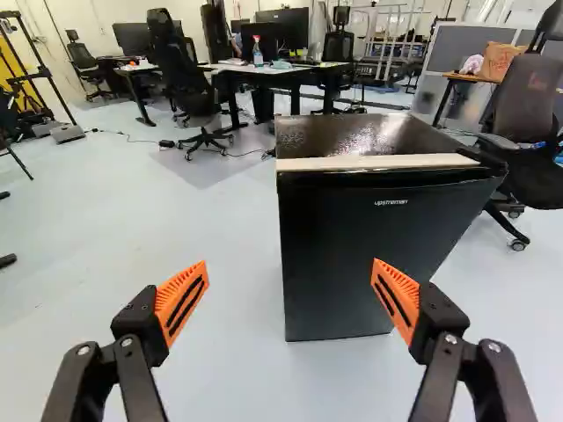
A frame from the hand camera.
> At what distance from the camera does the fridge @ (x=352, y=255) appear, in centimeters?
54.4
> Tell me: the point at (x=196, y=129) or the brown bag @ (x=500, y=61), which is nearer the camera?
brown bag @ (x=500, y=61)
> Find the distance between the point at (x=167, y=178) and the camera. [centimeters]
196.2
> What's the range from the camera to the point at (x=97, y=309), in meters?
1.002
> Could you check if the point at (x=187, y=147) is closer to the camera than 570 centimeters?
yes
